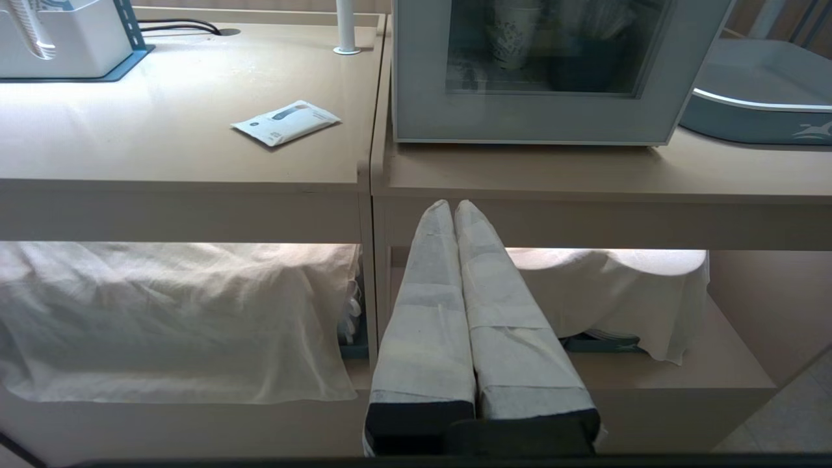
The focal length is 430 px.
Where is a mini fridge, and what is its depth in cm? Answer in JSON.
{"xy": [533, 120], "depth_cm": 55.5}
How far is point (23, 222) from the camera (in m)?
0.537
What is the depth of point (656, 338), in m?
0.835
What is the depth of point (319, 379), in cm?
83.0
